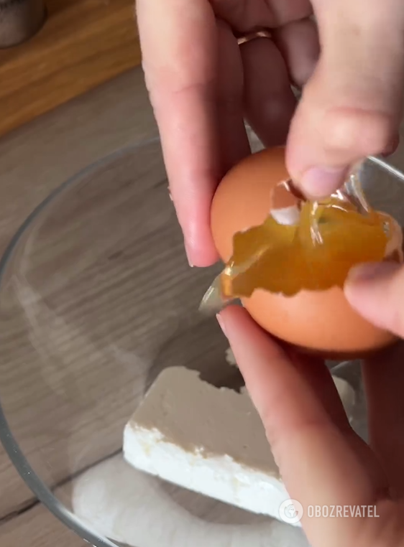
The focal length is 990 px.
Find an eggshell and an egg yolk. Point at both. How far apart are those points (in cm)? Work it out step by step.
Eggshell: pixel (305, 306), depth: about 25.3 cm
Egg yolk: pixel (305, 250), depth: about 26.0 cm
Offset across the image: about 1.5 cm
Depth offset = 26.0 - 25.3 = 0.7 cm
Distance = sqrt(offset across the image^2 + depth offset^2) = sqrt(1.5^2 + 0.7^2) = 1.7 cm
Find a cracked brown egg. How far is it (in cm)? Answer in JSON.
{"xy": [299, 256], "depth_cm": 25.9}
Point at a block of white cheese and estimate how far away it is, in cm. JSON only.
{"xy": [204, 441], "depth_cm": 32.2}
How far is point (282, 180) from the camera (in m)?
0.261
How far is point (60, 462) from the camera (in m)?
0.322
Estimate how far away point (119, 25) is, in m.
0.403
